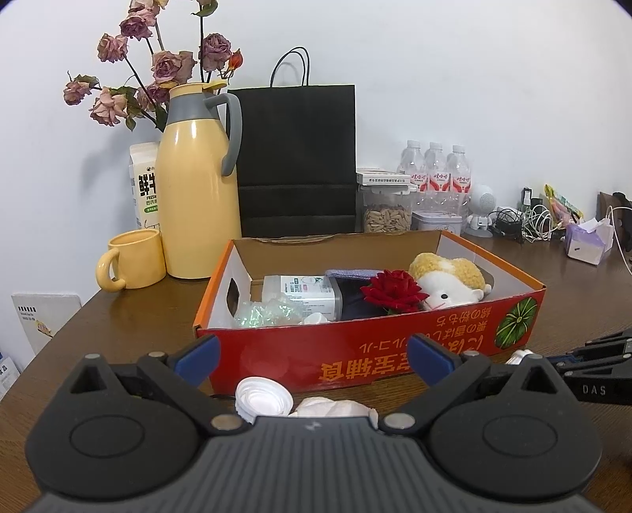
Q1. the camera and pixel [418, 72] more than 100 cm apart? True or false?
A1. False.

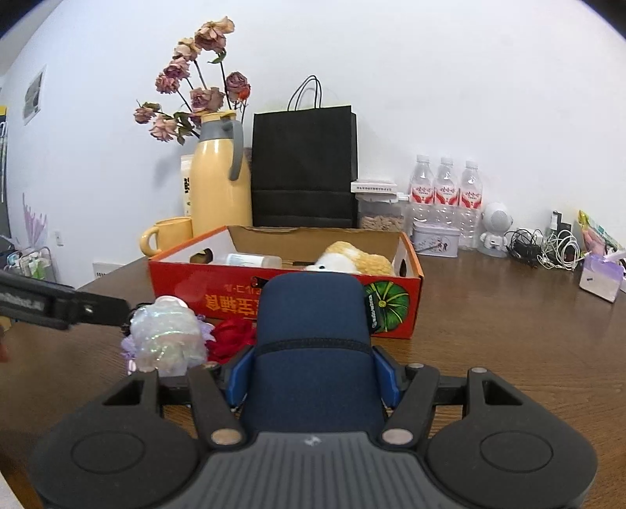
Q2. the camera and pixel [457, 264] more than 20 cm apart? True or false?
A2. True.

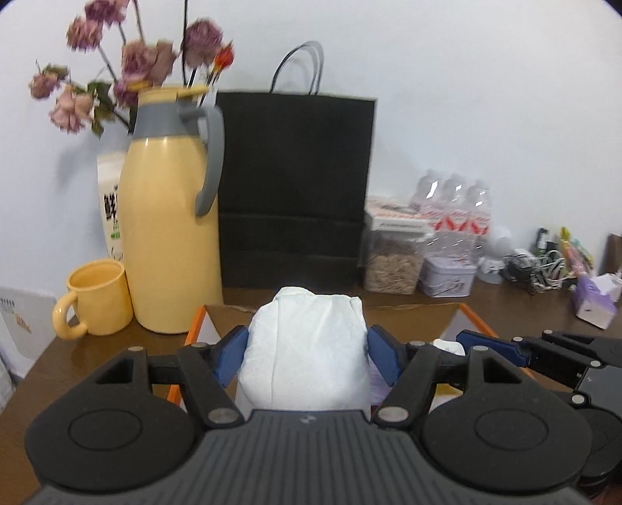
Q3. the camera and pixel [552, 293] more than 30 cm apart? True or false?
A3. True.

